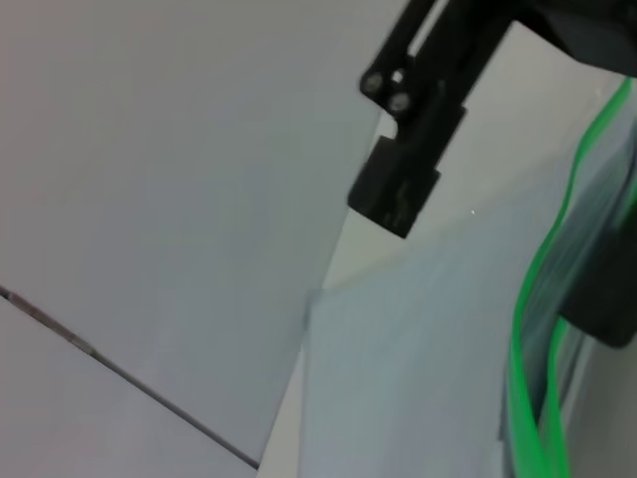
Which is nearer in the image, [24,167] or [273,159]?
[24,167]

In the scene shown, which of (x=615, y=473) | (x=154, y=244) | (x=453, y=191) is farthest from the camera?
(x=453, y=191)

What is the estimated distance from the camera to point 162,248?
1.355ft

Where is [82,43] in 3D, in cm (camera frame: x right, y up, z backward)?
(-11.6, 9.6, -39.5)

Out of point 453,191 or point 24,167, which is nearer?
point 24,167

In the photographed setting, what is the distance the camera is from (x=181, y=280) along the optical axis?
0.420 meters

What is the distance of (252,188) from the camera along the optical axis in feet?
1.552

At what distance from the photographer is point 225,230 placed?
0.449m

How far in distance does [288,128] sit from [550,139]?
0.519 feet

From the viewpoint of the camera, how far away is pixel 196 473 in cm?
40.7

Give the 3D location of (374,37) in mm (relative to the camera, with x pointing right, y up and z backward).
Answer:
(41, 149, -602)

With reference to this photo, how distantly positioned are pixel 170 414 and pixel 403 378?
0.394ft

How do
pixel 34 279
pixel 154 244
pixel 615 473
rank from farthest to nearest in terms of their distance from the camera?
pixel 154 244 → pixel 34 279 → pixel 615 473

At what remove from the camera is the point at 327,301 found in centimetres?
49.5

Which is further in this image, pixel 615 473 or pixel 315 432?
pixel 315 432

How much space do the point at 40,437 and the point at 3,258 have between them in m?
0.080

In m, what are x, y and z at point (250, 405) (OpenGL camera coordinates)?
(-0.038, -0.093, -0.443)

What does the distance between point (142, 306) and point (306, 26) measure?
0.238 meters

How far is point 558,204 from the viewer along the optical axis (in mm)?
410

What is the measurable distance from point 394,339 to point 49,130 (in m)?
0.205

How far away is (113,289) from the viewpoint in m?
0.386

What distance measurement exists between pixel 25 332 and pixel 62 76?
0.124 metres

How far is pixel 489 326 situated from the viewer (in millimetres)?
390
